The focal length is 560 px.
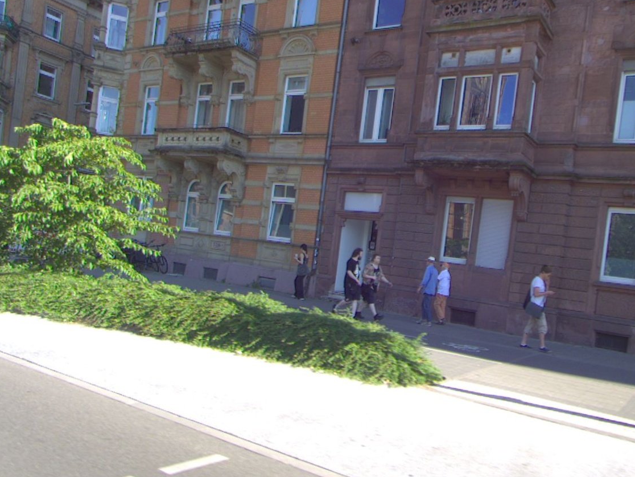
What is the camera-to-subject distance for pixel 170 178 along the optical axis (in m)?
24.0

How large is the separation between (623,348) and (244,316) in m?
9.94

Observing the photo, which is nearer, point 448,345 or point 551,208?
point 448,345

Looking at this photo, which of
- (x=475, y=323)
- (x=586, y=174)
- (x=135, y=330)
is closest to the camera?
(x=135, y=330)

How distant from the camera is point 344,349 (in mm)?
7792

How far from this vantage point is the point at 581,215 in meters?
14.0

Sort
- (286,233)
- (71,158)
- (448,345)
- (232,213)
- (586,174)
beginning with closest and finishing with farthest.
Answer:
(71,158) → (448,345) → (586,174) → (286,233) → (232,213)

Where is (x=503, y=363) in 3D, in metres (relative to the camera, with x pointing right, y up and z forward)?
(3.45, -2.22, 9.96)

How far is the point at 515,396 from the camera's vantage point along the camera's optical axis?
23.5 ft

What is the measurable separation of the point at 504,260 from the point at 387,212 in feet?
13.6

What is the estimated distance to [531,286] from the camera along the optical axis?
1195cm

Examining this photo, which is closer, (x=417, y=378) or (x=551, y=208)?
(x=417, y=378)

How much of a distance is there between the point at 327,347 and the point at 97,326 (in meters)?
3.97

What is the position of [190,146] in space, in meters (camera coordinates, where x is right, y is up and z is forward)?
(-4.63, 3.27, 21.99)

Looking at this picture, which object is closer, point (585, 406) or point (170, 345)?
point (585, 406)

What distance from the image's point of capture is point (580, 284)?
13842 mm

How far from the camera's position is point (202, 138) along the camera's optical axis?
21.7 metres

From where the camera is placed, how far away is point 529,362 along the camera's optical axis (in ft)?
33.4

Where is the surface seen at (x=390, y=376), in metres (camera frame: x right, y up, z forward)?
(0.97, -1.77, 7.32)

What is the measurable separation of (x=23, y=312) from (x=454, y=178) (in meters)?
11.1

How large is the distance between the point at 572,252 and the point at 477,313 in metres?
3.02

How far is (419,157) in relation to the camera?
15.6 m

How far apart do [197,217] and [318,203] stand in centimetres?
593
